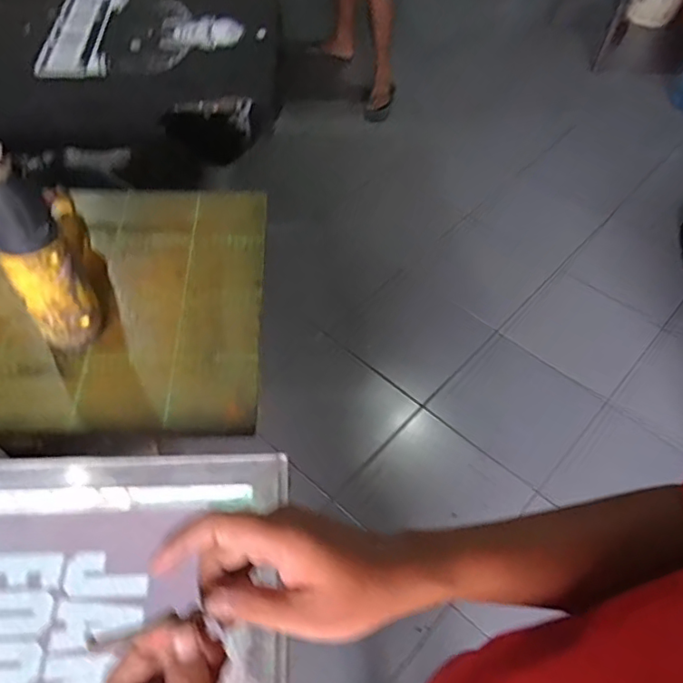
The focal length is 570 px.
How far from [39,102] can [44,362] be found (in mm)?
650

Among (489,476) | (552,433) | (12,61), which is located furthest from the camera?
(552,433)

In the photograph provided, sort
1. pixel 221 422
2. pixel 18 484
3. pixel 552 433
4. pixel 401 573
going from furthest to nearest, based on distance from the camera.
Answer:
pixel 552 433 → pixel 221 422 → pixel 18 484 → pixel 401 573

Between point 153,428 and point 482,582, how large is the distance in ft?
1.361

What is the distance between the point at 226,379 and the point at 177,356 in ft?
0.222

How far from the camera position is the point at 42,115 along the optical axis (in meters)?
1.097

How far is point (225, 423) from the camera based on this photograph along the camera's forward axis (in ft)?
2.091

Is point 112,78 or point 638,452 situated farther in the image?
point 638,452

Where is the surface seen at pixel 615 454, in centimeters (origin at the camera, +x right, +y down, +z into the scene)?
(83.1, 35.0, 172.5)

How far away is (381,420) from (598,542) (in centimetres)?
138.6

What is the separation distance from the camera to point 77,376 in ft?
2.201

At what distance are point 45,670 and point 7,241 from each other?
388mm

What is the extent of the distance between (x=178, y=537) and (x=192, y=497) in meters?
0.287

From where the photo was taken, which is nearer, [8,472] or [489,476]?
[8,472]

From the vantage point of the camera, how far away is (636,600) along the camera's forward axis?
31.3 centimetres

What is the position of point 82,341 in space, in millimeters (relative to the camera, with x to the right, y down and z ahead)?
(-301, 2, 668)

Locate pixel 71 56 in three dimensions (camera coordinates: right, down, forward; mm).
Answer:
(-481, -500, 1060)

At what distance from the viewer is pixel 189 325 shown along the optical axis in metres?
0.716

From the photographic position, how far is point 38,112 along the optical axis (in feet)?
3.587

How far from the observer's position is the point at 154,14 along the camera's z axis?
45.74 inches

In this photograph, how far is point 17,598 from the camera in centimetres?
50.7

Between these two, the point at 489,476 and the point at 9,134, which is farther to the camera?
the point at 489,476

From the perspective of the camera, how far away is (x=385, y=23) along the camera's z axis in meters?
2.617
